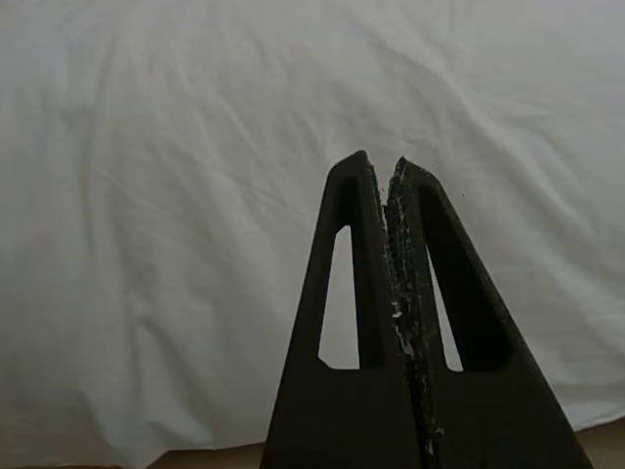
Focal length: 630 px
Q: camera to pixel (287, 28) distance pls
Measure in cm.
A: 52.2 centimetres
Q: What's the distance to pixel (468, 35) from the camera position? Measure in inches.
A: 20.2 inches
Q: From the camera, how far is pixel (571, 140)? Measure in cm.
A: 50.7 centimetres
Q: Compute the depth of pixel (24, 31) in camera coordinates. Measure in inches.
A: 22.1 inches
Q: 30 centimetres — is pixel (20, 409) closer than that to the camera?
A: nope
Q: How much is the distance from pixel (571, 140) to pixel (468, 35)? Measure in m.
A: 0.121 metres
